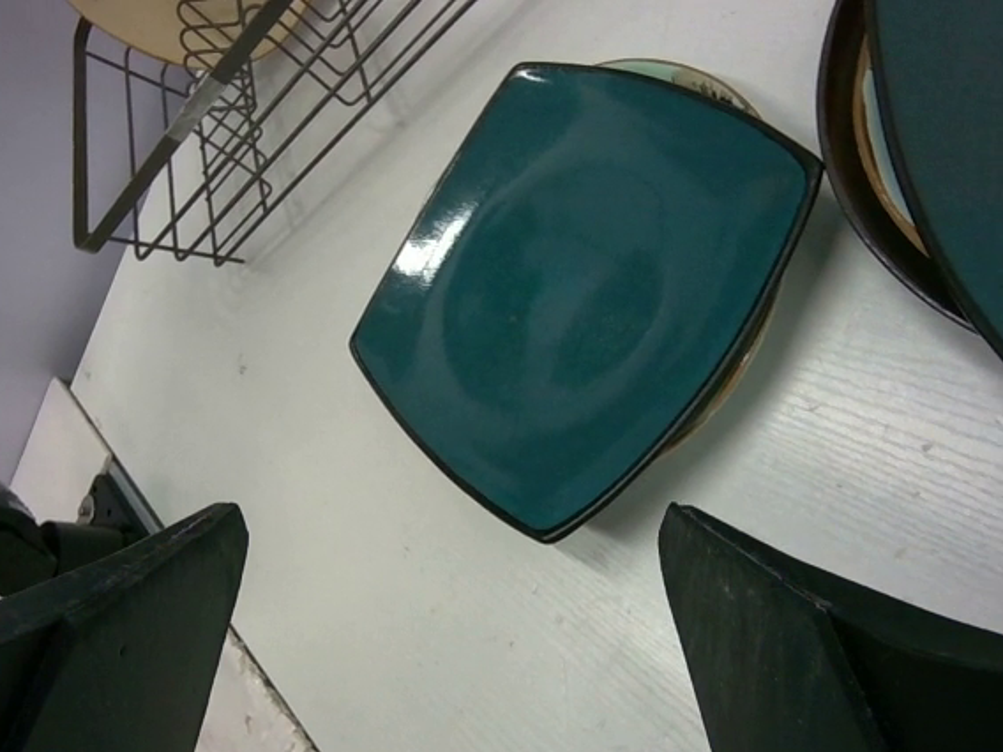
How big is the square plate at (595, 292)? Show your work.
True span ≈ 18.2 cm
Edges: (458, 485), (699, 94)
Span in pixels = √((699 - 458)² + (485 - 94)²) = 459 px
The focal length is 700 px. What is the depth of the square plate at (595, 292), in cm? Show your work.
Depth = focal length · true span / span in pixels = 700 · 18.2 / 459 = 27.8 cm
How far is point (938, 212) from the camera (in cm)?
19.5
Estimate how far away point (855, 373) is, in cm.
23.7
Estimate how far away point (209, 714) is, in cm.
44.0
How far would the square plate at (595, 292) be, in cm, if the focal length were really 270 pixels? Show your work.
Depth = focal length · true span / span in pixels = 270 · 18.2 / 459 = 10.7 cm
